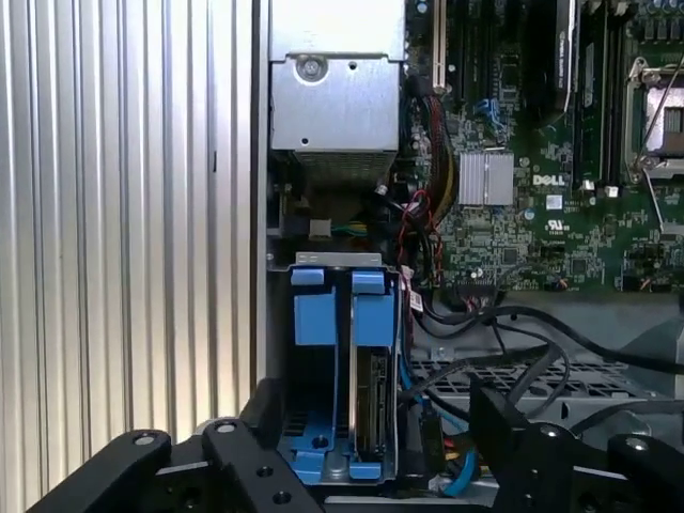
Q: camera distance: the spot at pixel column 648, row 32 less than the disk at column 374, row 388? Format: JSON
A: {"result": false}
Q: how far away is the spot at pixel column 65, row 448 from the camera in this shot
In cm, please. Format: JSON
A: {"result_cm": 37.9}
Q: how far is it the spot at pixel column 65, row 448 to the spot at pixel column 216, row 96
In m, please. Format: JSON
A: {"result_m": 0.344}
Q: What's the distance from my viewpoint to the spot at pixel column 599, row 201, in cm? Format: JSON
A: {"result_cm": 35.0}
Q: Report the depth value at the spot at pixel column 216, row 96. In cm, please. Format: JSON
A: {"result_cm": 37.1}
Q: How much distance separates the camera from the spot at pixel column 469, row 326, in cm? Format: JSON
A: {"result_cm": 35.2}
